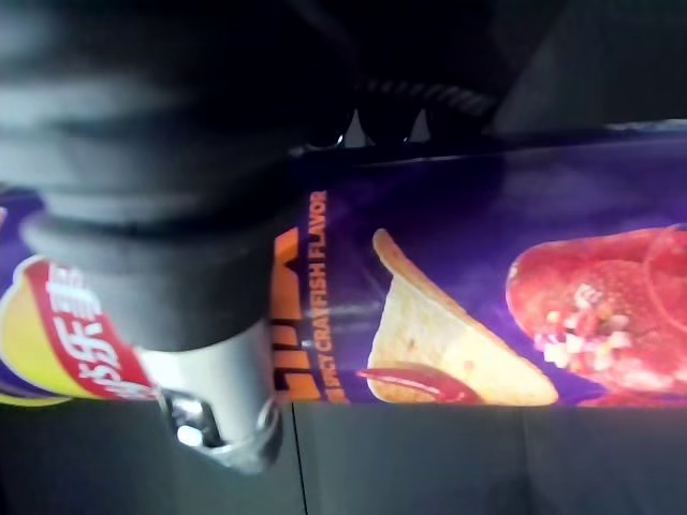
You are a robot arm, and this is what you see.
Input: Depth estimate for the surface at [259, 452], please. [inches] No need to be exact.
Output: 3 in
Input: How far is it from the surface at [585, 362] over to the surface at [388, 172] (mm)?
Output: 61 mm
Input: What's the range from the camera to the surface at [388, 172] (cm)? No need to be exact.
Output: 7 cm
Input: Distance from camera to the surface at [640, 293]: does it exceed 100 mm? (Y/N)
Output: N
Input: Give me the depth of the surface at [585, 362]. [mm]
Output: 72 mm
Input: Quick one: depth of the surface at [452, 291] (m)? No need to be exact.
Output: 0.07 m
